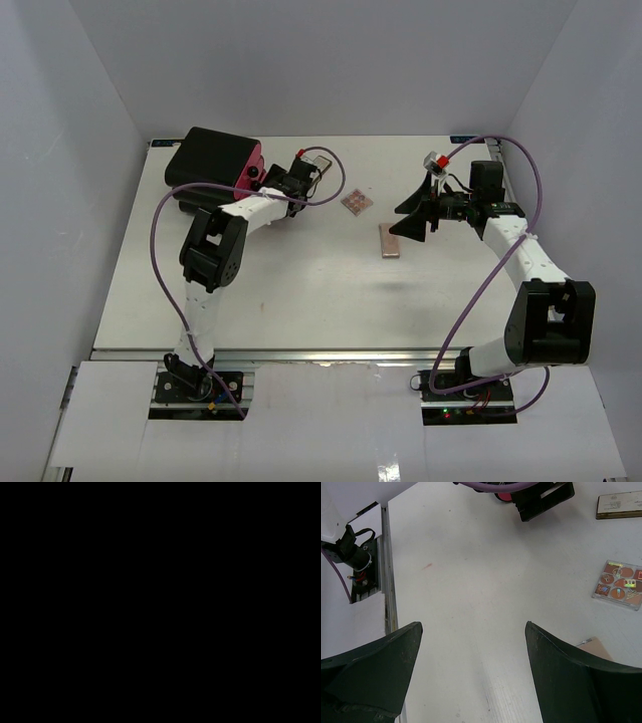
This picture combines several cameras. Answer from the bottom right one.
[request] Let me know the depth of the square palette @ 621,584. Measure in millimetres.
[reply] 309
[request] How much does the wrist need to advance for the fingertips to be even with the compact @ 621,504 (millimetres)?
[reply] 290
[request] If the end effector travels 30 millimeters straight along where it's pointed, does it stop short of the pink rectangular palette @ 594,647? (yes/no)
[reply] Yes
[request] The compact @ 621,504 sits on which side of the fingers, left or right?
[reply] right
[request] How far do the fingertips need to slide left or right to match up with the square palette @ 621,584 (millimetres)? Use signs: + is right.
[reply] 228
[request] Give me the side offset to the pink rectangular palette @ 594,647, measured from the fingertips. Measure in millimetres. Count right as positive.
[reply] 170
